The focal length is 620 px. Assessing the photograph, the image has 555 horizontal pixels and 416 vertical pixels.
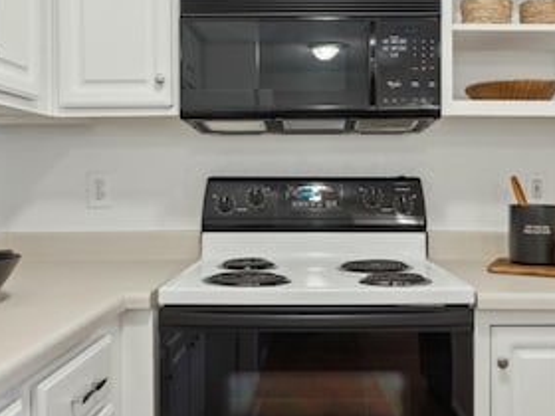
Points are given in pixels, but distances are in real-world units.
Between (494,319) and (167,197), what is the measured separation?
3.98 ft

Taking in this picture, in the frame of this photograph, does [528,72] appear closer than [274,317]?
No

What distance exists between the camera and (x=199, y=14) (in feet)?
6.02

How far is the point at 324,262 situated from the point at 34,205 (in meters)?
1.07

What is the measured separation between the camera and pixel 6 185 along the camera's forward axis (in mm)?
2268

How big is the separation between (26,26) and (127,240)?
2.69 feet

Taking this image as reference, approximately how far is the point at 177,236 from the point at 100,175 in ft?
1.18

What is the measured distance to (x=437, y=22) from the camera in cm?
180

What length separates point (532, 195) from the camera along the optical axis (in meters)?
2.18

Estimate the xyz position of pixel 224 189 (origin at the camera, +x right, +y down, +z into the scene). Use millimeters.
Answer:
(-181, -69, 2181)

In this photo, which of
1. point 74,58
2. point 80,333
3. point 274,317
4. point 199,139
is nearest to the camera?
point 80,333

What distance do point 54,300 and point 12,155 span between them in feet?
3.19

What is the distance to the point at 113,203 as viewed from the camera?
2.26m

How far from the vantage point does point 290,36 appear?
1.82m

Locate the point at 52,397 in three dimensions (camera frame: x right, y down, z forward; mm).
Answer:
(-412, 346, 1179)

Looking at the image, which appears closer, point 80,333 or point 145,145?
point 80,333

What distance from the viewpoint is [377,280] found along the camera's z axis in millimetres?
1683

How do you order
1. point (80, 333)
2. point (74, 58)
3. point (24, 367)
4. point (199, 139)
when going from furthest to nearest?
point (199, 139)
point (74, 58)
point (80, 333)
point (24, 367)

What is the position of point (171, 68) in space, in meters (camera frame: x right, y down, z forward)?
(-0.32, -0.43, 1.88)

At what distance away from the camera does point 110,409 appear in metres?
1.52

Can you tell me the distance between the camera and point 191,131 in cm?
224

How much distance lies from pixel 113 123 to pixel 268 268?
2.57 feet
